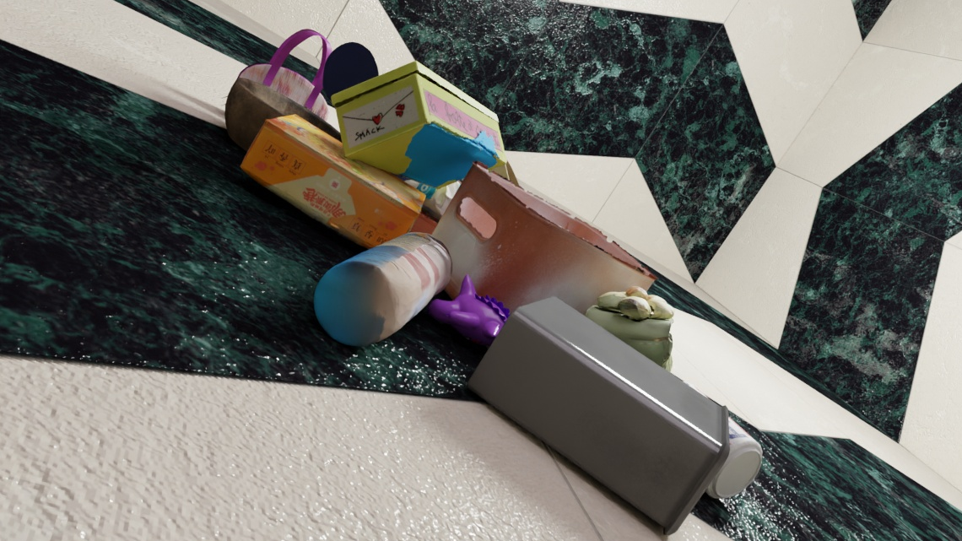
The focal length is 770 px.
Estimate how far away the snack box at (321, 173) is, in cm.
92.5
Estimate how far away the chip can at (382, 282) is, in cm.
73.1
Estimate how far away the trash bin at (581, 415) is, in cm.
75.2
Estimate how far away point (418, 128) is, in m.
0.925
